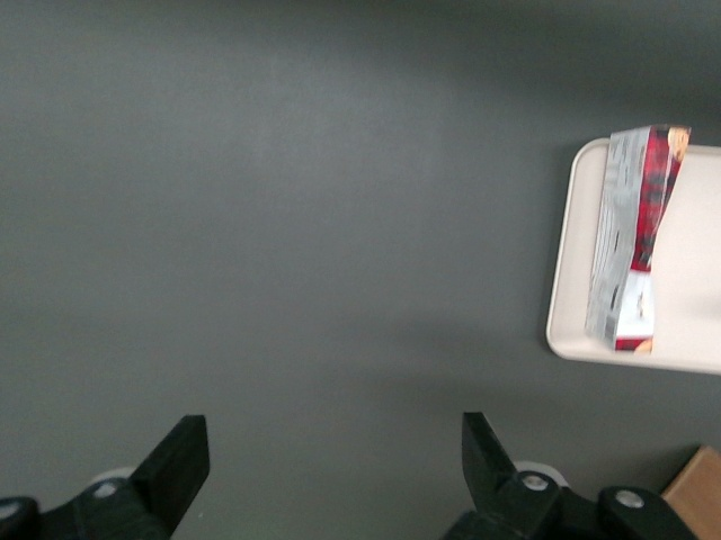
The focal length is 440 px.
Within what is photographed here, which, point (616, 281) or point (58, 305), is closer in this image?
point (616, 281)

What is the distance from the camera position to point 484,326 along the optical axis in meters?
0.555

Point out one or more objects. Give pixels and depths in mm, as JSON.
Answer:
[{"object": "tray", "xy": [569, 305], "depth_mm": 543}, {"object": "box", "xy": [631, 236], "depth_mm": 470}]

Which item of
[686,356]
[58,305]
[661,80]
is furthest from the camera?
[58,305]

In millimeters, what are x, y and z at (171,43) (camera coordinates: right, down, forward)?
(-232, -282, 524)

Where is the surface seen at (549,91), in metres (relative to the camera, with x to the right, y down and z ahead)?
(0.217, -0.216, 0.508)

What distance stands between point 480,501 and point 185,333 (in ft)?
1.761

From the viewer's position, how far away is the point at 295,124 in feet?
1.740

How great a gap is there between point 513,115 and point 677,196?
21.8 cm

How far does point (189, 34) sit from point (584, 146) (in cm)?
48.9

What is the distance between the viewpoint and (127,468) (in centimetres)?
61.6

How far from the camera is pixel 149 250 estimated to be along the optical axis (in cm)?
56.5

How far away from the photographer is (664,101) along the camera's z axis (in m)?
0.503

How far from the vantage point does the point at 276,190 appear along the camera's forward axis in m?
0.544

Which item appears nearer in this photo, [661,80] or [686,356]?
[661,80]

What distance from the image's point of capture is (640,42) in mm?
495

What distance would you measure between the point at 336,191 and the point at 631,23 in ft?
1.268

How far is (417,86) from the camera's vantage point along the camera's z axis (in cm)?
51.6
